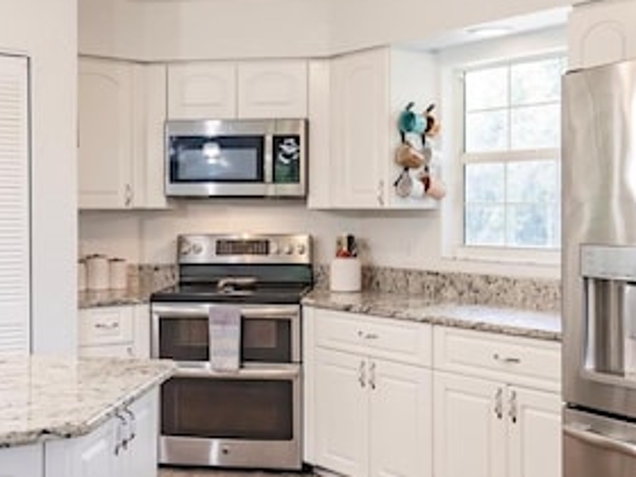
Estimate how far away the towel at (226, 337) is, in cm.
436.7
